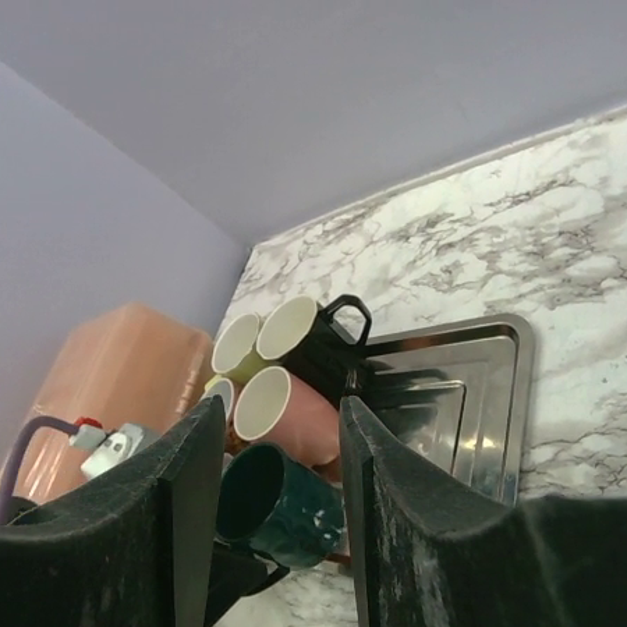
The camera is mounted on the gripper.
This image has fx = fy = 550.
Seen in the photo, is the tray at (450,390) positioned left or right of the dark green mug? right
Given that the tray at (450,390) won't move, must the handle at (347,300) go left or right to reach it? right
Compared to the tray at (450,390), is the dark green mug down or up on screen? down
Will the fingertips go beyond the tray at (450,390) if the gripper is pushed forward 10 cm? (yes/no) no
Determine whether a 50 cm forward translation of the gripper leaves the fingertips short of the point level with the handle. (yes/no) no
